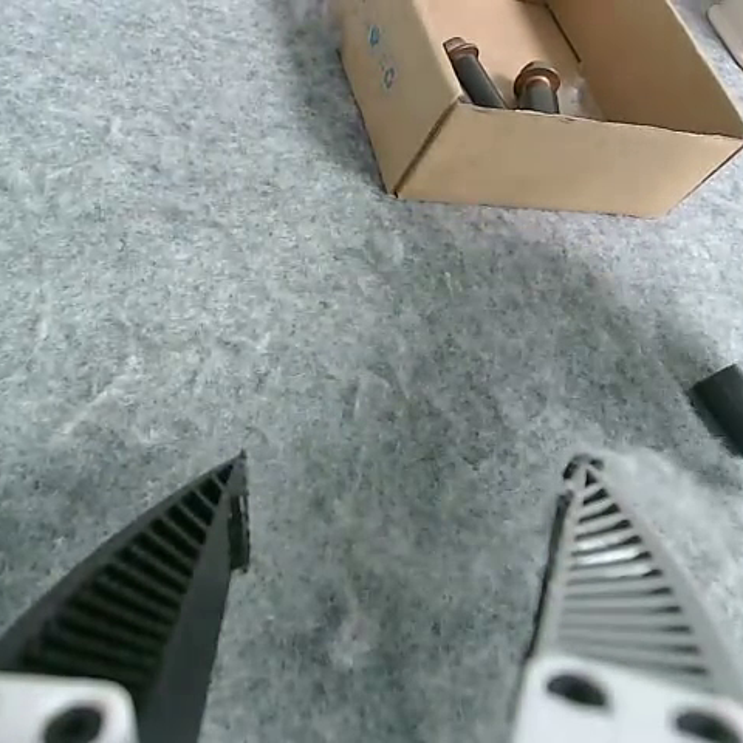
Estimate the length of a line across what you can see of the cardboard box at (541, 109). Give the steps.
True span ≈ 15.9 cm
Edge pixels: (359, 109), (737, 109)
Span in the image = 737 − 359 = 378 px
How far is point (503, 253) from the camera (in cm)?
28.1
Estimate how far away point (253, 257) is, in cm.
23.7
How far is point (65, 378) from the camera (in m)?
0.194
